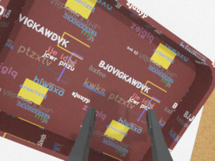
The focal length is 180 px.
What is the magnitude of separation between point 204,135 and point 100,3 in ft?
4.920

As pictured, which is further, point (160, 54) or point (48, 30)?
point (160, 54)

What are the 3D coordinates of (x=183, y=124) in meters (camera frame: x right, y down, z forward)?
(0.105, 0.061, 0.236)

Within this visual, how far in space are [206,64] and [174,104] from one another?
0.263 ft

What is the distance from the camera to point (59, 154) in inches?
8.89

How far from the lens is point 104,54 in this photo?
24.0cm

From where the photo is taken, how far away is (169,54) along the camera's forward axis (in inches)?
9.78

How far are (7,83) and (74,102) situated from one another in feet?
0.284

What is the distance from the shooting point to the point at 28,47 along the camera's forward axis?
0.229 meters

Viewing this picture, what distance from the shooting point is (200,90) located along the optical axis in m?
0.238

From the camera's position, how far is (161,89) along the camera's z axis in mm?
260

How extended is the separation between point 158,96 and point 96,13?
0.146m

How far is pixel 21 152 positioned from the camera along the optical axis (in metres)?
0.265

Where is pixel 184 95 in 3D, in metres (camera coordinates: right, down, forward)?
(0.119, 0.022, 0.265)

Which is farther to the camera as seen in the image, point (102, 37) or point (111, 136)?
point (111, 136)

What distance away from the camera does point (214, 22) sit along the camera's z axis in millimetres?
247
